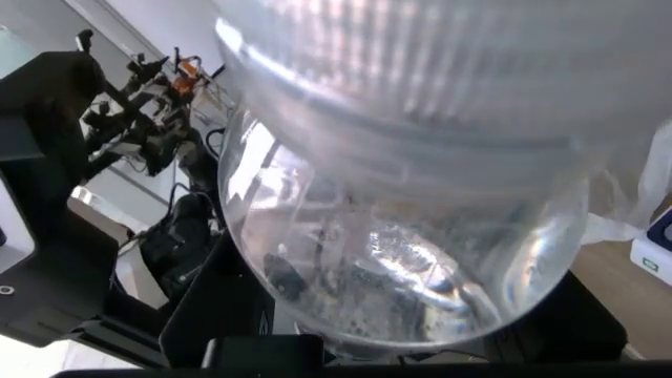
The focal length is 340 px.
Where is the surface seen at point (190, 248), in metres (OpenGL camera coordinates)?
(-0.243, -0.101, -0.568)

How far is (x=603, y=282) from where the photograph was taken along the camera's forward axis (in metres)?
0.470

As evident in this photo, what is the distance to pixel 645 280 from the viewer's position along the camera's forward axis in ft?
1.458

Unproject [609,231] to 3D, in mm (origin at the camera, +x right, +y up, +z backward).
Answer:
(394, -64, -493)

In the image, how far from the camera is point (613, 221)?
499 mm

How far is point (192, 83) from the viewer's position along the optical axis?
2064mm

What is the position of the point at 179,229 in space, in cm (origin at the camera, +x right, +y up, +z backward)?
(-25.7, -6.8, -55.6)

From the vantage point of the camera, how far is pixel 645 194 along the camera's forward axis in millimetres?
445

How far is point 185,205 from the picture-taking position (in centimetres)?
56.1

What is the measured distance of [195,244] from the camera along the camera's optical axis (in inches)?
22.26

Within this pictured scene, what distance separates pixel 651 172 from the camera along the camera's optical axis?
1.456 ft

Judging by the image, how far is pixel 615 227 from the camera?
492 millimetres
